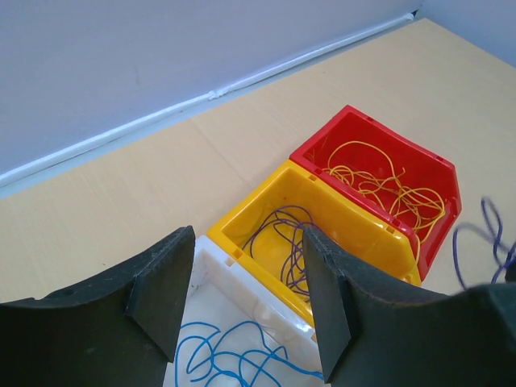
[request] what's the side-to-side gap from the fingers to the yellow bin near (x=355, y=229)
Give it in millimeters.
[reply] 102 millimeters right
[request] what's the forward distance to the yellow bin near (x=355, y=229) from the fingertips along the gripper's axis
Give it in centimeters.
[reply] ~9.2 centimeters
